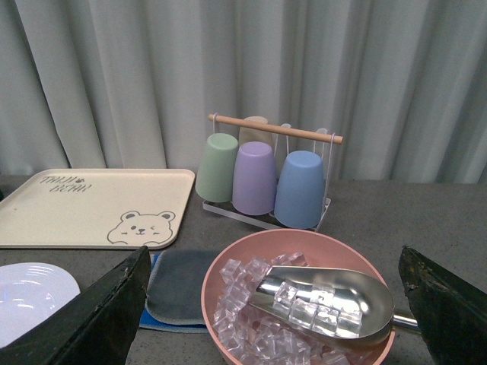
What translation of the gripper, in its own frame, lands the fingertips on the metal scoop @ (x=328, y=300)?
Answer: 3.1 inches right; 7.5 inches down; 5.4 inches forward
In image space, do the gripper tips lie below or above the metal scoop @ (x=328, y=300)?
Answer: Above
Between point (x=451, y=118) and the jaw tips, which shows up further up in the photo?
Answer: Point (x=451, y=118)
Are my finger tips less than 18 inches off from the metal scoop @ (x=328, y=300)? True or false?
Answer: True
